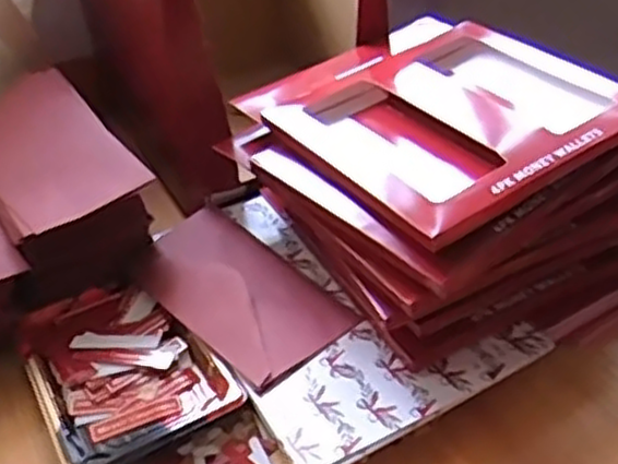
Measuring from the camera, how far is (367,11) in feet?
2.114

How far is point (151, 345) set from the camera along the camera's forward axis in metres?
0.560

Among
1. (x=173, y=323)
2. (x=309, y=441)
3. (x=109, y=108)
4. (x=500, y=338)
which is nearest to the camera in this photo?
(x=309, y=441)

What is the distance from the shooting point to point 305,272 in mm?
588

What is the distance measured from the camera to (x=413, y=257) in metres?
0.458

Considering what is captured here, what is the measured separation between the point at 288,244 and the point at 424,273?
0.182 metres

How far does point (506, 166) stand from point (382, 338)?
0.450 feet

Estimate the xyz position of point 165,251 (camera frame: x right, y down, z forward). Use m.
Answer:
(-0.109, 0.015, 0.610)

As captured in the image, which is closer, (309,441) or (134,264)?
(309,441)

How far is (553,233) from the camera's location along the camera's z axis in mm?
495

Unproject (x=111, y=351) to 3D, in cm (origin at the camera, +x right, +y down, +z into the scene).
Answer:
(-13.6, 8.2, 55.6)

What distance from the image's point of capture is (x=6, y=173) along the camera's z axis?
0.588 meters

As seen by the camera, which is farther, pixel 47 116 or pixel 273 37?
pixel 273 37

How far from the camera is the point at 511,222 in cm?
46.9

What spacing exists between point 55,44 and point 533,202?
1.781 feet

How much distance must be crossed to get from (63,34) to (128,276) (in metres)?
0.328

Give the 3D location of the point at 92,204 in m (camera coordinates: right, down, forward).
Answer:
(-0.151, -0.019, 0.561)

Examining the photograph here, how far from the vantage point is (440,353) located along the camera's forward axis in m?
0.506

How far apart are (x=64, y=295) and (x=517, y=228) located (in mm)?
329

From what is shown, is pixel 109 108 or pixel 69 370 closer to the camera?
pixel 69 370

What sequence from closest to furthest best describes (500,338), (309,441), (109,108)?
(309,441), (500,338), (109,108)

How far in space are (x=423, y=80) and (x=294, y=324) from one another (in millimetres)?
223

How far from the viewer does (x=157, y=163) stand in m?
0.728
